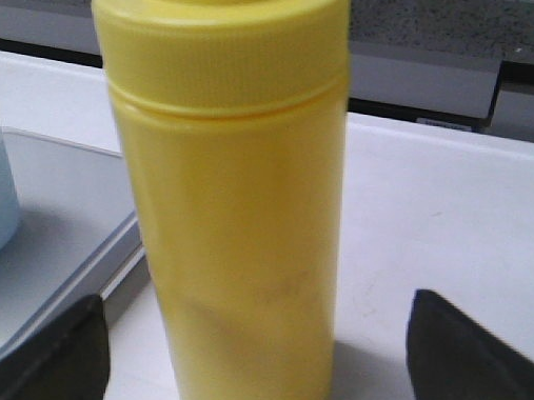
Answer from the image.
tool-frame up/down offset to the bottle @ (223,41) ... Up by 6.2 centimetres.
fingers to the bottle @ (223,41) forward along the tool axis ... 1.1 centimetres.
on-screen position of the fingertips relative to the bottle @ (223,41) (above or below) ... Below.
